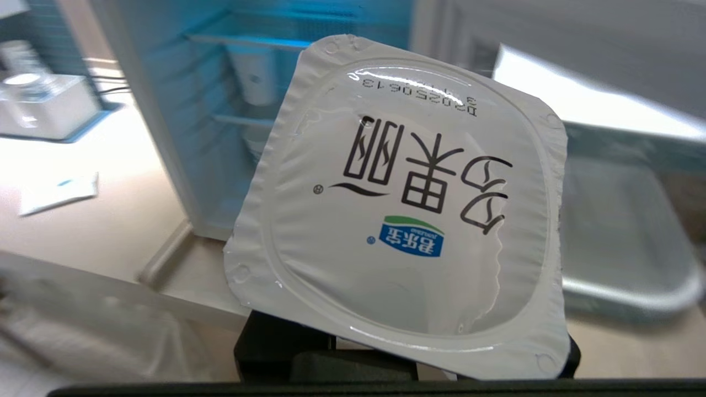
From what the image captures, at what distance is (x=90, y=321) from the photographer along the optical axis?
101.6 cm

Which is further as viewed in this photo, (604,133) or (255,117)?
(255,117)

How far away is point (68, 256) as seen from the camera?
2.009 feet

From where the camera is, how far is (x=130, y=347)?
0.98m

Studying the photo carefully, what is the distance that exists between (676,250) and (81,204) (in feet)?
3.49

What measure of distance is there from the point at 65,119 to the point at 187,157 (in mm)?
581

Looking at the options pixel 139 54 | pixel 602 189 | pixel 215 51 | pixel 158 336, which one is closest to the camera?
pixel 139 54

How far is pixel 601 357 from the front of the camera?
0.48 meters

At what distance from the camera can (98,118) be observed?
0.94 metres

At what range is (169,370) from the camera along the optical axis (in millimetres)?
933

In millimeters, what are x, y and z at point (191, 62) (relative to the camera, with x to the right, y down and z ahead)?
(-221, -189, 485)

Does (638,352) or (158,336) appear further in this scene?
(158,336)

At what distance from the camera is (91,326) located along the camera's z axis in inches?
40.18

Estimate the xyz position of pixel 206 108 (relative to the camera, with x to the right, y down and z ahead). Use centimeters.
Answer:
(-21.9, -13.8, 53.1)

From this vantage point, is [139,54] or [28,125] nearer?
[139,54]

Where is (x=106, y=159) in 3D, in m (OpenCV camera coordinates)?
(-0.570, -0.095, 0.820)

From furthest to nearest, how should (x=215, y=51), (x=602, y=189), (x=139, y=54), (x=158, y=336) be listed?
1. (x=158, y=336)
2. (x=602, y=189)
3. (x=215, y=51)
4. (x=139, y=54)

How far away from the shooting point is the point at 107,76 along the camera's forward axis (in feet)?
3.29

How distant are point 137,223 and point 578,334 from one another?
2.485 feet

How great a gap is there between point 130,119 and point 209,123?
0.56 metres

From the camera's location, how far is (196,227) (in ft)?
1.94

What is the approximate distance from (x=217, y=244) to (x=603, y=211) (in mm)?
713

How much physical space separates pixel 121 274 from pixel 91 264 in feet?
0.21
